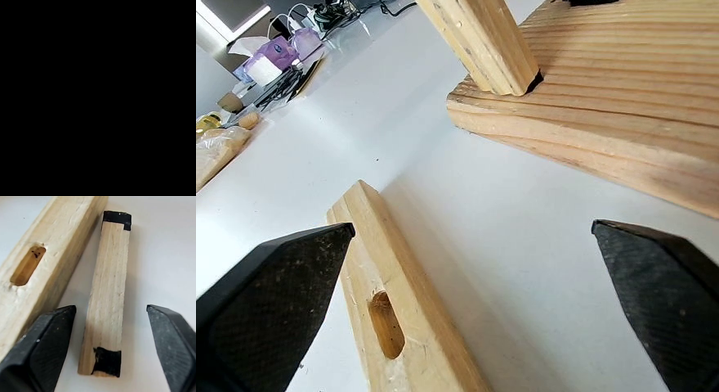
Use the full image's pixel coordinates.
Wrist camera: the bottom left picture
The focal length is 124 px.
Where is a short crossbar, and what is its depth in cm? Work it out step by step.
Location: (110, 277)
Endpoints: (90, 292), (124, 295)
Apparent span = sqrt((124 - 90)^2 + (295 - 292)^2) = 34 px
Actual span: about 2.6 cm
Distance = focal length * actual span / apparent span = 124 * 2.6 / 34 = 9.5 cm
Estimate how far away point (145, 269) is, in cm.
12.0
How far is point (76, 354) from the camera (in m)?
0.091
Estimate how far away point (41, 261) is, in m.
0.083
